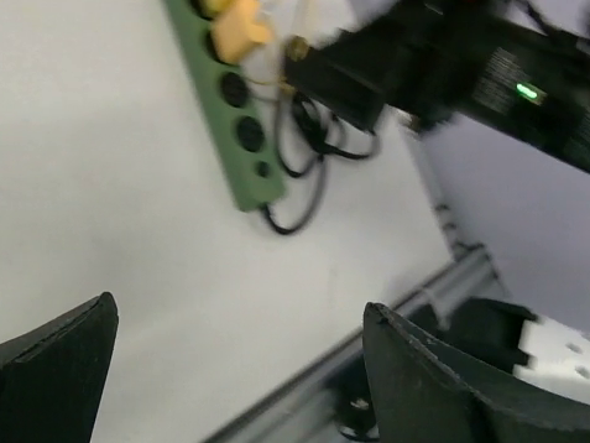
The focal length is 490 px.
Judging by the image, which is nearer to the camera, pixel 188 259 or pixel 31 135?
pixel 31 135

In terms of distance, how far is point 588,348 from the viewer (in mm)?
409

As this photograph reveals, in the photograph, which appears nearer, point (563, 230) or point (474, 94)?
point (474, 94)

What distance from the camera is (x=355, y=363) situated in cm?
50.1

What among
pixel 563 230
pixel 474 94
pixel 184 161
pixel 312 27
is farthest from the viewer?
pixel 563 230

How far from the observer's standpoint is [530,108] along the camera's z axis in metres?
0.279

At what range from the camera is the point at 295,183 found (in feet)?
1.710

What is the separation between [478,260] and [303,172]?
34.5 centimetres

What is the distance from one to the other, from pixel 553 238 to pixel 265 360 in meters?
0.463

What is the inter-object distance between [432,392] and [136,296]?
32.0cm

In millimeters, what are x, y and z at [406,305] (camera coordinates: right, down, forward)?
(133, 101, 589)

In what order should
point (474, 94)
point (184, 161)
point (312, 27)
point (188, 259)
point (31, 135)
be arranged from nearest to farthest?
1. point (474, 94)
2. point (31, 135)
3. point (188, 259)
4. point (184, 161)
5. point (312, 27)

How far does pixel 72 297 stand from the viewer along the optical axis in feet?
1.114

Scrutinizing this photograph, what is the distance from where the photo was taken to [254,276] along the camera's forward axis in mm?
454

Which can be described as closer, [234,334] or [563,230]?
[234,334]

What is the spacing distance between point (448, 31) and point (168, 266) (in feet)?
0.870

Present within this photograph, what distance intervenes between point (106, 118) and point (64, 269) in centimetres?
13.5

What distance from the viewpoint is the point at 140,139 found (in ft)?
1.360

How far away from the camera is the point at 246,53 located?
0.449 metres

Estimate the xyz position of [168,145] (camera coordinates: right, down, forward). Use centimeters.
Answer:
(-11.3, -6.8, 43.2)

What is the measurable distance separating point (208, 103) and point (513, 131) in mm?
270

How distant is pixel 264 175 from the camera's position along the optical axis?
1.503ft

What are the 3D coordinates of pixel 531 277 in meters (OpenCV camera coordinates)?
(0.340, 0.082, 0.719)
